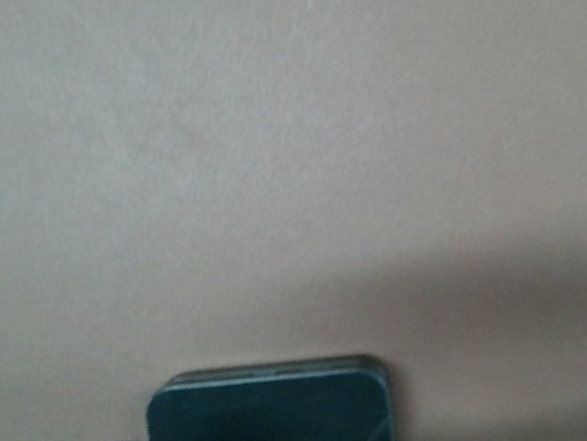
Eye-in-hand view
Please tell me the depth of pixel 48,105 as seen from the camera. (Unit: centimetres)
20.8 cm
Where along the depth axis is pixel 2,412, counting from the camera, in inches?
8.4 in
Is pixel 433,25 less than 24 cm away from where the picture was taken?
yes
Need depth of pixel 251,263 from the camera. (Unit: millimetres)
198 mm
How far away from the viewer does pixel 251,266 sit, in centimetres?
19.8 cm
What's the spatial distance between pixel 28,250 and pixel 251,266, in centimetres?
7.1 cm
